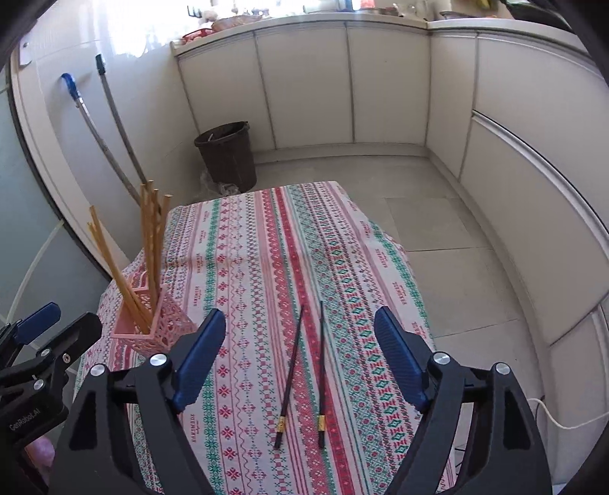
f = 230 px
Of point <329, 164> and point <487, 232>, the one in front from the camera's view is point <487, 232>.
Of point <303, 152> and point <291, 318>, the one in front from the camera's view is point <291, 318>.
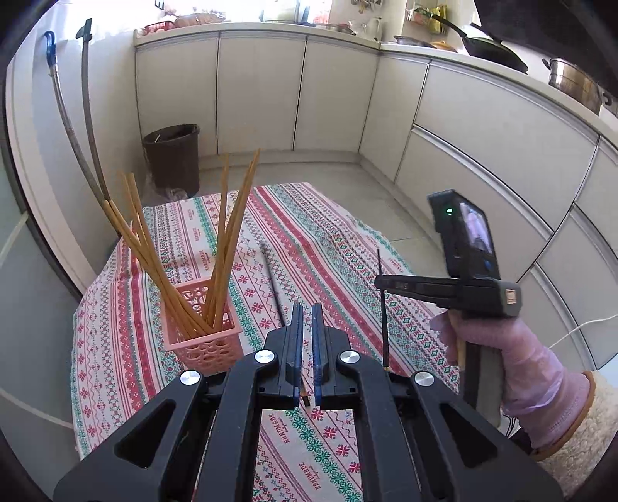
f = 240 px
Of point <131, 291> and point <399, 440>, the one in front from the camera's view is point <399, 440>.
Of point <503, 161> and point <351, 76>, the one in front from the camera's view is point <503, 161>.
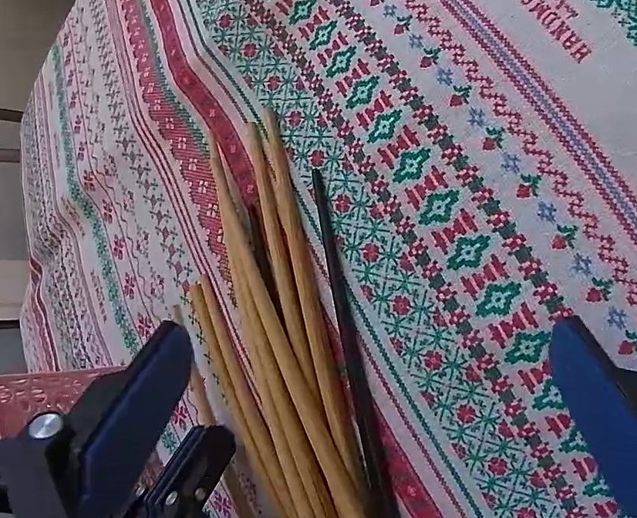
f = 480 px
Of point <36, 133> and point <123, 214>, the one in front from the camera's view is point <123, 214>.
Of point <117, 217> and point <419, 49>, the one in front from the camera's view is point <419, 49>.
